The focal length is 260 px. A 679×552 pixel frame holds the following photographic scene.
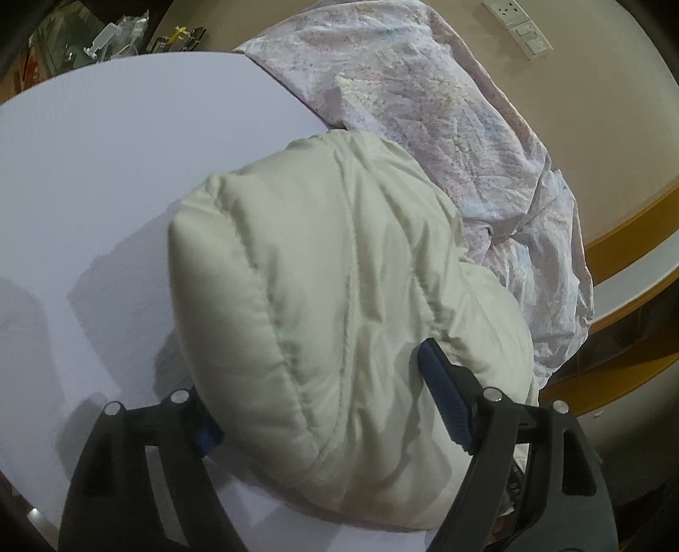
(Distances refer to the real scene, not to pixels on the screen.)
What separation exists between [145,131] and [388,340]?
20.6 centimetres

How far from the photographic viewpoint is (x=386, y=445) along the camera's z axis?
8.8 centimetres

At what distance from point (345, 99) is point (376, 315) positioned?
13.50 inches

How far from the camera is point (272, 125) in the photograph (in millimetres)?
240

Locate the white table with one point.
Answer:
(106, 170)

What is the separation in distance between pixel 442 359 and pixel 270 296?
7.2 cm

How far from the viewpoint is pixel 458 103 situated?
316 millimetres

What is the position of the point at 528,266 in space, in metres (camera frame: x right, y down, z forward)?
(0.424, -0.023, 0.467)

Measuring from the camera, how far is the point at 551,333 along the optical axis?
1.605 feet

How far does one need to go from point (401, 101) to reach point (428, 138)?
7.3 centimetres

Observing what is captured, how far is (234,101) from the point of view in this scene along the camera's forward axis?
211mm

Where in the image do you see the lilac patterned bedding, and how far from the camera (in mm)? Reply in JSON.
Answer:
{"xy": [446, 106], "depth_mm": 320}

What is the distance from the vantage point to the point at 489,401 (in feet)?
0.221

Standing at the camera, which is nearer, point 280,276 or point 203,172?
point 280,276

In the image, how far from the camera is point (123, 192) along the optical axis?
0.106m

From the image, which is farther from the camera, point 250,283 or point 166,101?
point 166,101

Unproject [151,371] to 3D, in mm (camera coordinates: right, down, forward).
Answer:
(-85, 43, 91)

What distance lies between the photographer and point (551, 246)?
1.416 ft
